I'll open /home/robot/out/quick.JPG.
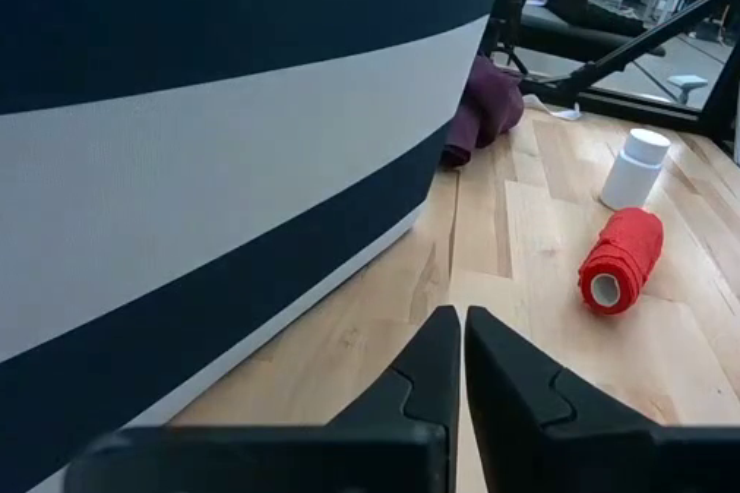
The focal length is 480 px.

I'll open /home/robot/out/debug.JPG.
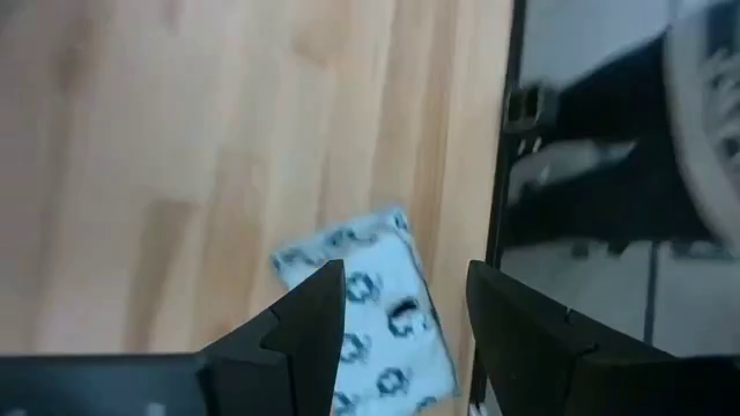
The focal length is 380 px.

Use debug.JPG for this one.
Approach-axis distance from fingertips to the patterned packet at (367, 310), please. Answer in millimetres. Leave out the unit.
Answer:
189
